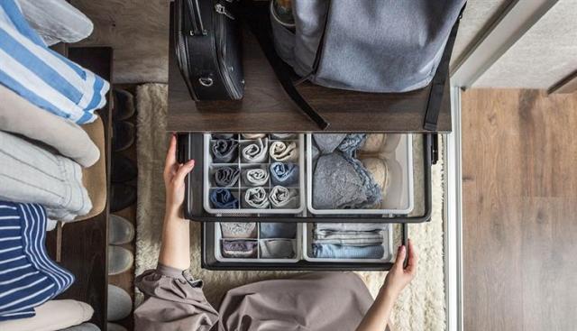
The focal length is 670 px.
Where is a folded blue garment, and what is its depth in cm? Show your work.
Pixel: (347, 252)
Endpoints: (313, 251), (384, 252)
Size in the image = sqrt((384 - 313)**2 + (252 - 251)**2) = 71 px
True size ~ 21.2 cm
Depth = focal length * true size / size in the image = 670 * 21.2 / 71 = 200.1 cm
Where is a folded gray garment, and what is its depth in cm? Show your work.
Pixel: (351, 226)
Endpoints: (315, 226), (389, 225)
Size in the image = sqrt((389 - 315)**2 + (226 - 225)**2) = 74 px
True size ~ 22.1 cm
Depth = focal length * true size / size in the image = 670 * 22.1 / 74 = 200.1 cm
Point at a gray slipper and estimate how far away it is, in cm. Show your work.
Pixel: (118, 304)
Endpoints: (117, 286), (119, 319)
Size in the image = sqrt((119 - 117)**2 + (319 - 286)**2) = 33 px
True size ~ 11.7 cm
Depth = focal length * true size / size in the image = 670 * 11.7 / 33 = 237.5 cm
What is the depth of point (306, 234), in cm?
203.0
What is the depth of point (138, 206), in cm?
238.0
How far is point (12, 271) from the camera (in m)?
1.492
